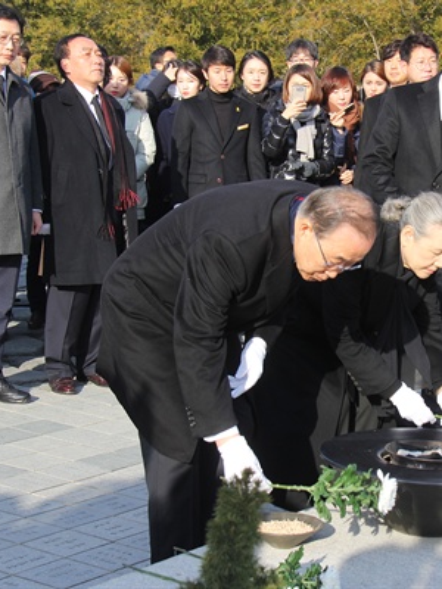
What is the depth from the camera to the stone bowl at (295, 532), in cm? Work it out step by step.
Edges: (259, 523), (321, 529)
True size parallel to the image plane ≈ 17.8 cm
Size in pixels = √((321 − 259)² + (529 − 523)²) = 62 px
Focal length ≈ 1150 px
Distance from the camera = focal length × true size ÷ size in pixels = 1150 × 17.8 ÷ 62 = 330.2 cm
